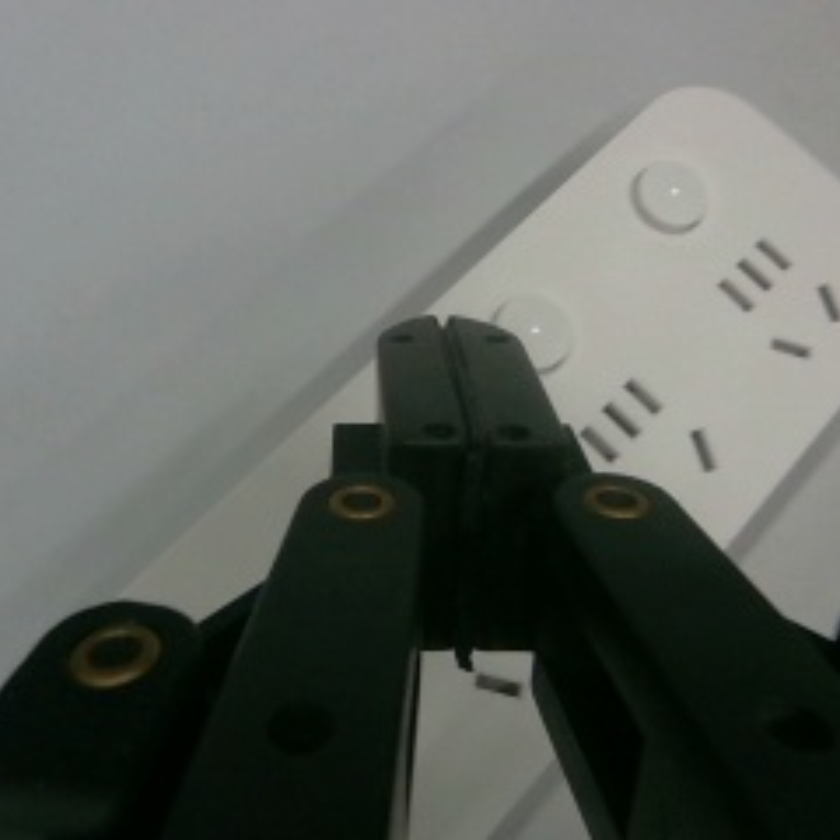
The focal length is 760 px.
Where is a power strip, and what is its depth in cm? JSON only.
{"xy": [701, 288], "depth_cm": 14.9}
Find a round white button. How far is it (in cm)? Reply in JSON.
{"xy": [530, 316], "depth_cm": 14.2}
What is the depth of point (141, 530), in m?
0.154
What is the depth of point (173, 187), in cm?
17.6
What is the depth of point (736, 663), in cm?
5.6
